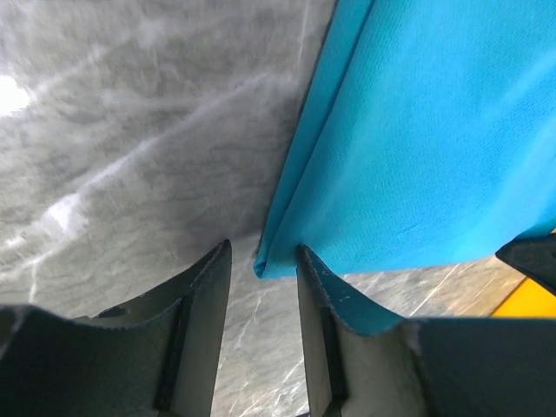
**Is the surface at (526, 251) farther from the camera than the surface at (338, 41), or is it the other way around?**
The surface at (526, 251).

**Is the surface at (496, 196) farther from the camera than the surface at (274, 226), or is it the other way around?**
The surface at (496, 196).

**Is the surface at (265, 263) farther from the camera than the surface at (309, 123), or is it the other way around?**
The surface at (265, 263).

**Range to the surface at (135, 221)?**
Approx. 126 mm.

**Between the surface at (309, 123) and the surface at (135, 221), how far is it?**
Approx. 74 mm.

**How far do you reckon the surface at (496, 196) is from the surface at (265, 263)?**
Approx. 147 mm.

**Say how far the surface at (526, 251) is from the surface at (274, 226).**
Approx. 202 mm.

